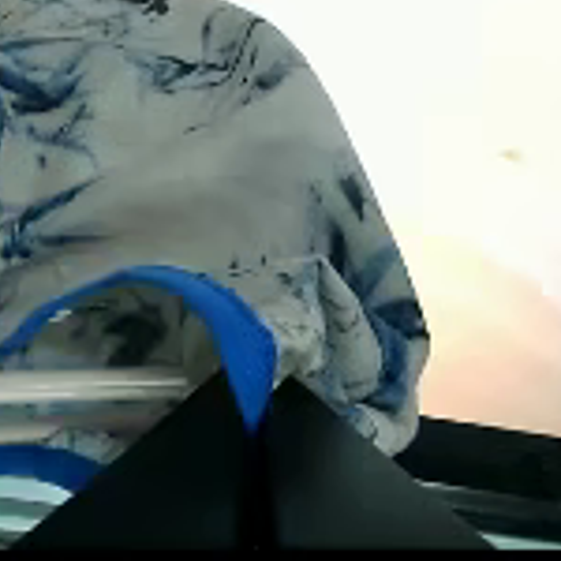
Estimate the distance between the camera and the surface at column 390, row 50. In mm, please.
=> approximately 428 mm
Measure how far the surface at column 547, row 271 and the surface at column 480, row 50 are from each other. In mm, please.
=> approximately 118 mm
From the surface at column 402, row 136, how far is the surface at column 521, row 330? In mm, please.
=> approximately 121 mm
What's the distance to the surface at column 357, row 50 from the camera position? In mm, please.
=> approximately 426 mm
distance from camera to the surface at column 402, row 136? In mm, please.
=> approximately 432 mm
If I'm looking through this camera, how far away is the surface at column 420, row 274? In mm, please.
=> approximately 446 mm
